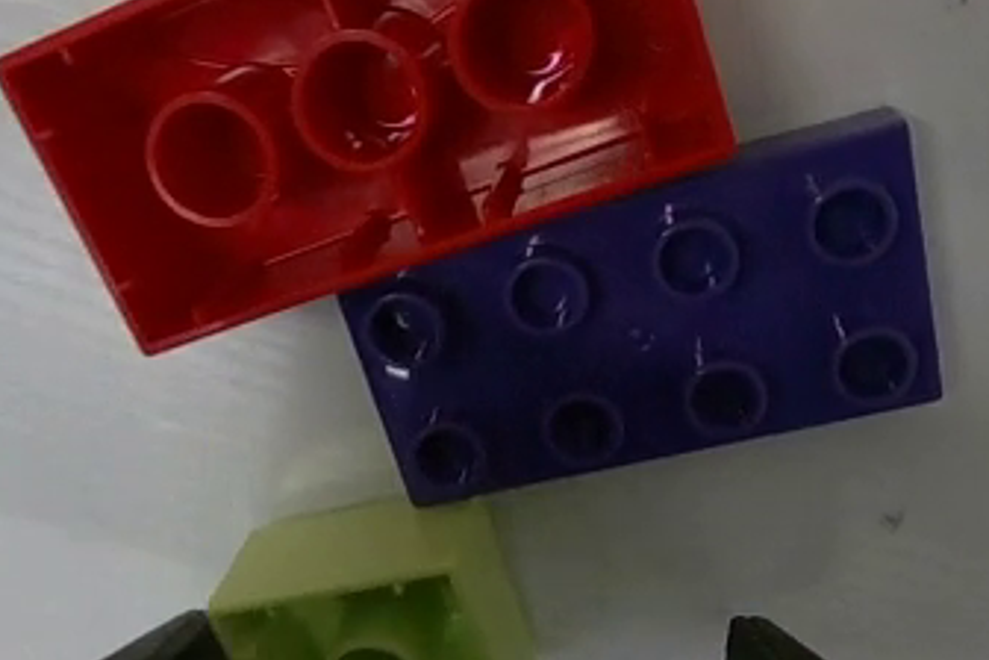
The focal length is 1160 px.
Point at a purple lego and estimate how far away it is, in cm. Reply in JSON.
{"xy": [737, 302], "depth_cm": 12.4}
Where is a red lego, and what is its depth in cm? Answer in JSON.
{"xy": [454, 60], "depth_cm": 10.4}
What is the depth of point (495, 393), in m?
0.13
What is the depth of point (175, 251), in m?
0.12
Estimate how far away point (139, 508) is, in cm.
15.7
